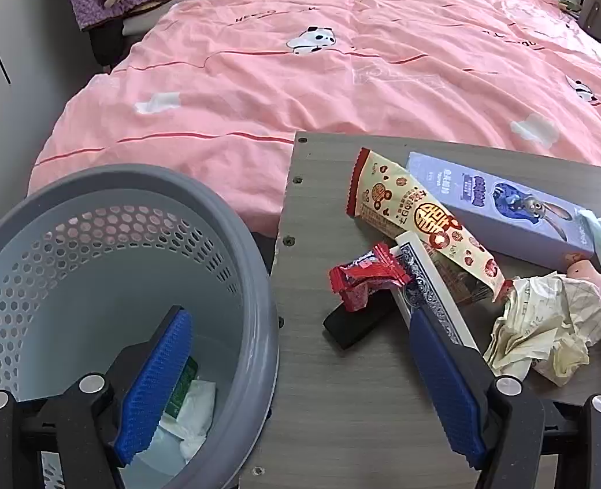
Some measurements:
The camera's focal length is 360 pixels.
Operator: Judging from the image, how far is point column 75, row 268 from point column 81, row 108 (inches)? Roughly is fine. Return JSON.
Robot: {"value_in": 15}
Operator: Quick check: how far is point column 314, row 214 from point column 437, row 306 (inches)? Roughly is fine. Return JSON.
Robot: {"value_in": 4}
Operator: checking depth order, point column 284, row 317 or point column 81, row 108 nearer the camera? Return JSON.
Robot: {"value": "point column 284, row 317"}
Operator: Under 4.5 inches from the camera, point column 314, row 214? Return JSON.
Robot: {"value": false}
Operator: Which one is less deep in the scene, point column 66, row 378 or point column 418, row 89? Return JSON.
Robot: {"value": "point column 66, row 378"}
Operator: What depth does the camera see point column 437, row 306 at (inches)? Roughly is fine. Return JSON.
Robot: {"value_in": 7}
